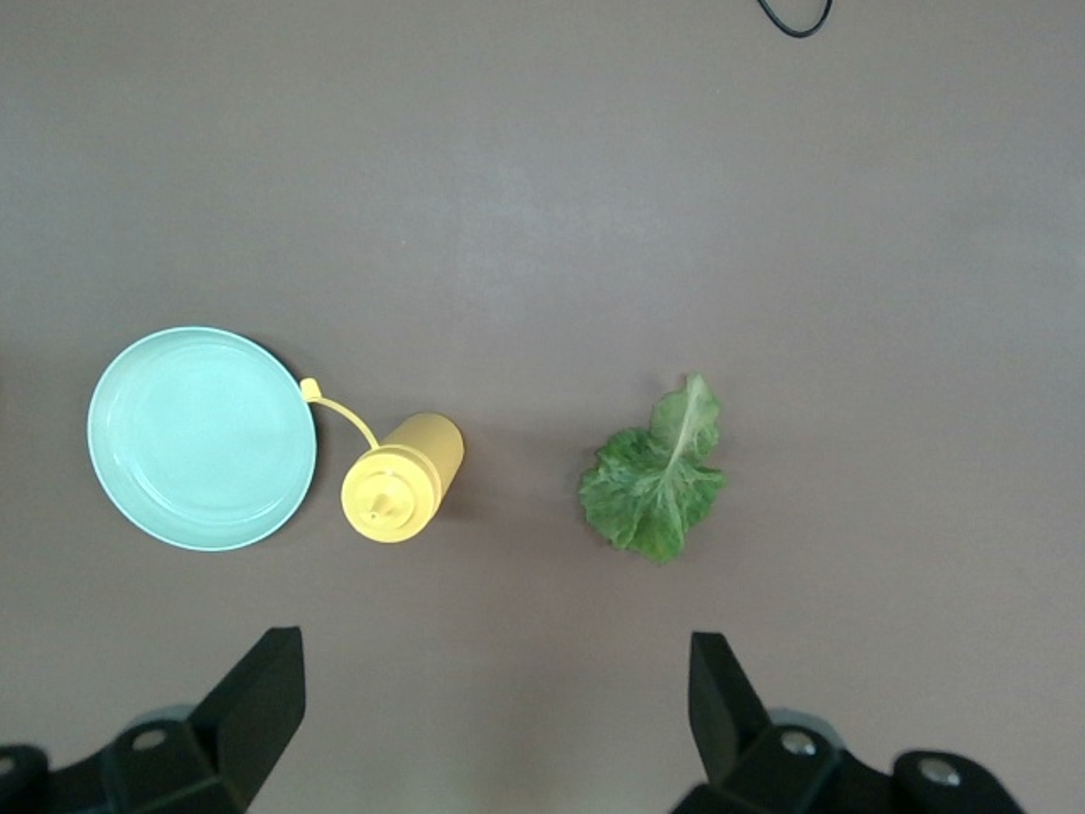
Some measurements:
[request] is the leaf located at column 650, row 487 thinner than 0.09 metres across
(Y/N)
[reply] N.
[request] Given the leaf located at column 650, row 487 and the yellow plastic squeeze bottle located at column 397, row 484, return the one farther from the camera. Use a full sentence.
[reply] Out of the leaf located at column 650, row 487 and the yellow plastic squeeze bottle located at column 397, row 484, the one further from the camera is the leaf.
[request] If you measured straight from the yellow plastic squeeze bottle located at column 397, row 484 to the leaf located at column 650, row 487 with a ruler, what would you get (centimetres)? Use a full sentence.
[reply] The distance from the yellow plastic squeeze bottle located at column 397, row 484 to the leaf located at column 650, row 487 is 24.6 centimetres.
